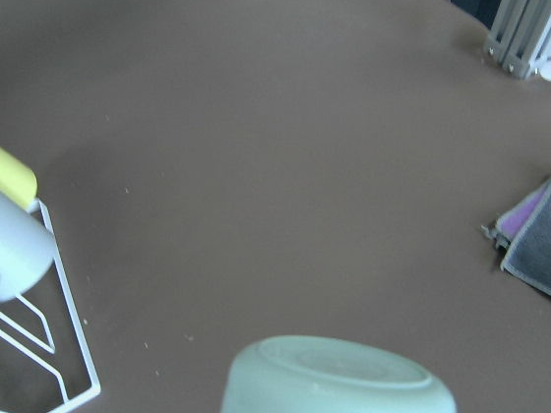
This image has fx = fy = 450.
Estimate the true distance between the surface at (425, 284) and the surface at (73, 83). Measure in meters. 0.516m.
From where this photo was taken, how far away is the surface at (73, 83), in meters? 0.616m.
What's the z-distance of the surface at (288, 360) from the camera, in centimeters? 15.0cm.
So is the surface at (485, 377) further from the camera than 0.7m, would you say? No.
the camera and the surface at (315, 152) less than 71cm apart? Yes.
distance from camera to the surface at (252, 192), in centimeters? 49.7cm.
